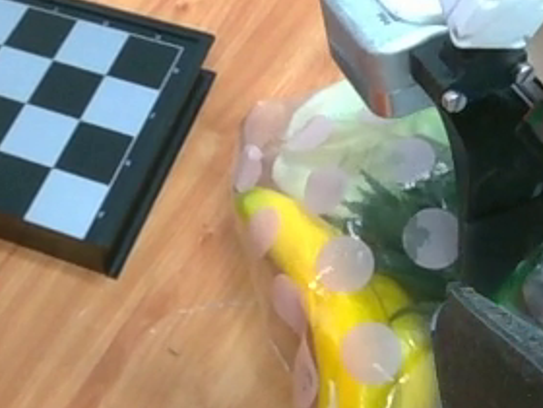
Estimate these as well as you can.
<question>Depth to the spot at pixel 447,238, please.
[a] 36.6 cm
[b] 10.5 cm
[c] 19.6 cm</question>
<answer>a</answer>
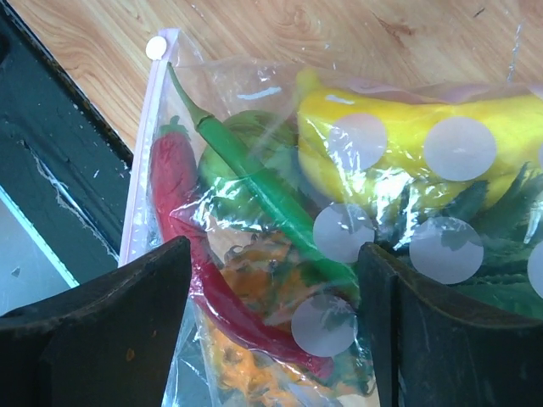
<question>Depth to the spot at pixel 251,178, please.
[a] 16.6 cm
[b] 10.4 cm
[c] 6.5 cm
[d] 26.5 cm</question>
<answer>a</answer>
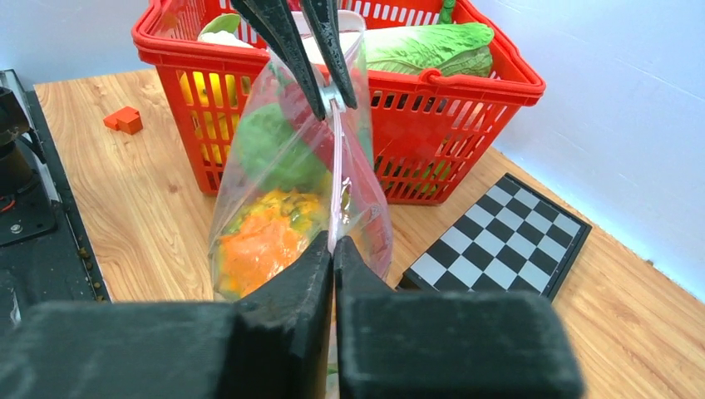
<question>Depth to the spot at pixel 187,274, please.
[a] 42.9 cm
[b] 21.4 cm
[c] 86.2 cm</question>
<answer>a</answer>
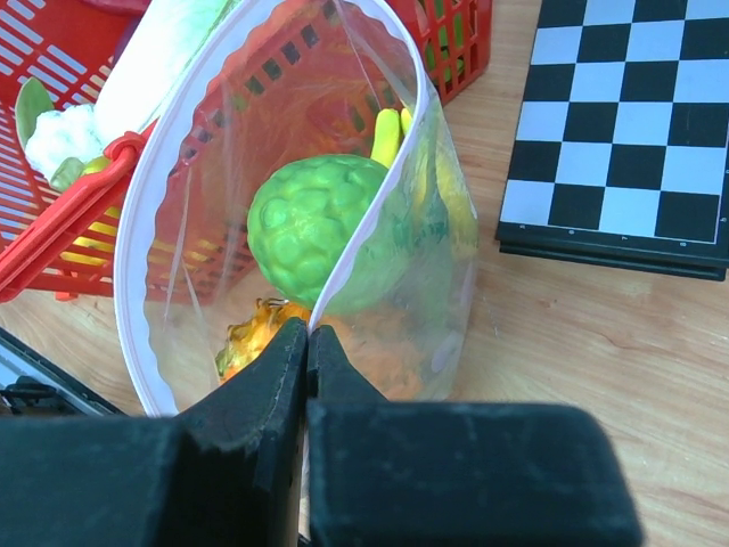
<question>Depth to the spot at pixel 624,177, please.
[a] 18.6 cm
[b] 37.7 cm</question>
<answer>b</answer>
